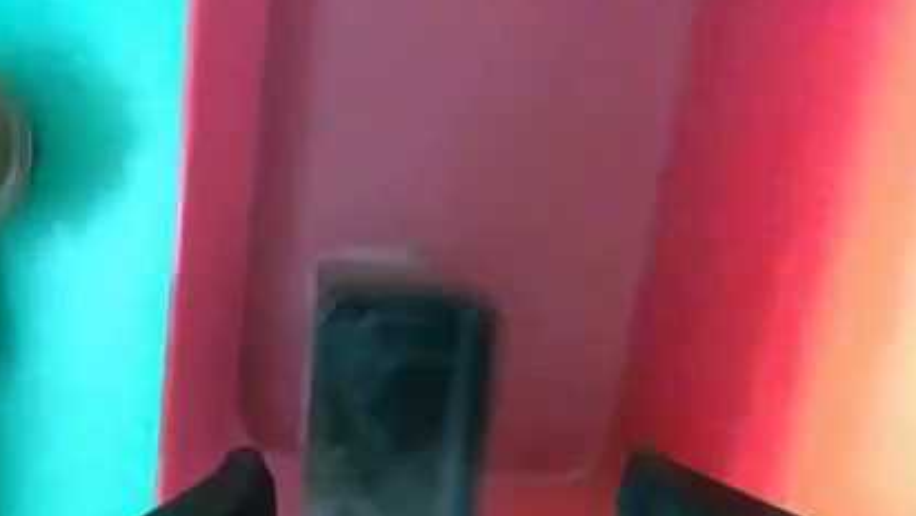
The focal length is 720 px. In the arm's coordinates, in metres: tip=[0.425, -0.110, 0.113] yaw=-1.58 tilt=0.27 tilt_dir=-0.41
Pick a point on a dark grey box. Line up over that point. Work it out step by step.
Dark grey box: pixel (394, 454)
Where the gripper would land: (426, 461)
Gap right in the picture ≈ -0.005 m
Gap up in the picture ≈ 0.002 m
Picture right, in the arm's axes = (cos(yaw), sin(yaw)) = (cos(-1.58), sin(-1.58)) = (-0.009, -1.000)
Picture up, in the arm's axes = (-sin(yaw), cos(yaw)) = (1.000, -0.009)
Move = gap right · picture right + gap up · picture up = -0.005 · (-0.009, -1.000) + 0.002 · (1.000, -0.009) = (0.002, 0.005) m
New position = tip + move = (0.425, -0.110) + (0.002, 0.005) = (0.427, -0.105) m
Distance to move = √(0.002² + 0.005²) = 0.005 m
Already lined up (within 0.02 m)? 0.005 < 0.02, so yes
